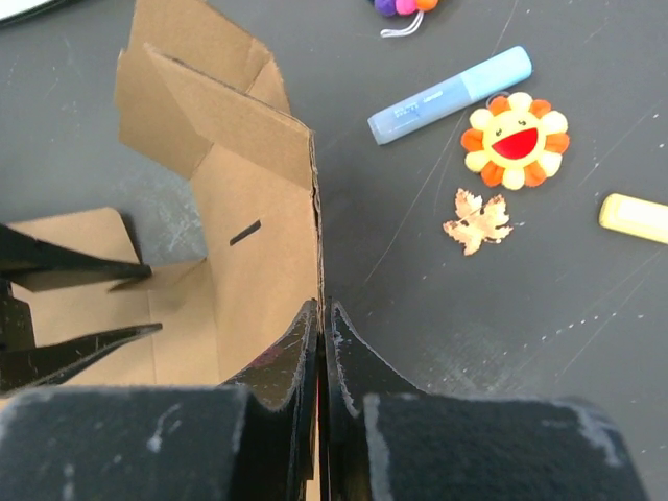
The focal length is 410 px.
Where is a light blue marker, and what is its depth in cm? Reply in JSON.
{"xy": [506, 68], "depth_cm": 28.1}
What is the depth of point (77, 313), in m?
0.341
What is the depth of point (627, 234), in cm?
27.7
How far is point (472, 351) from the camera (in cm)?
29.1
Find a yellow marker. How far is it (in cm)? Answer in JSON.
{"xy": [627, 214], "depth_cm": 26.5}
